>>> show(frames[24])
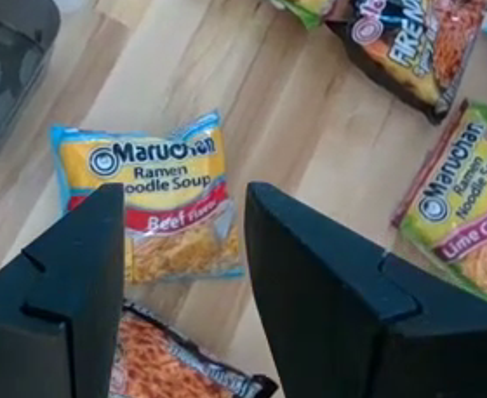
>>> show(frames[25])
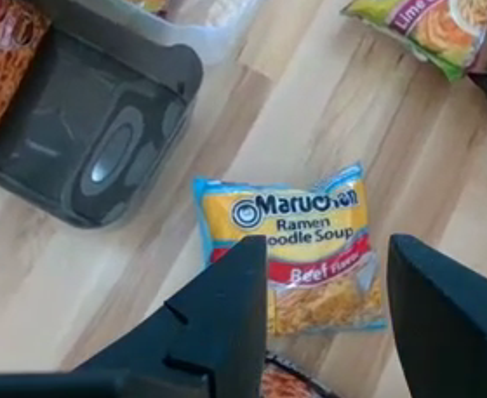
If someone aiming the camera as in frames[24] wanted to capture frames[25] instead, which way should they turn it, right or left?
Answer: Left.
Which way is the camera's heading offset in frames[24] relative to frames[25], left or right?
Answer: Right.
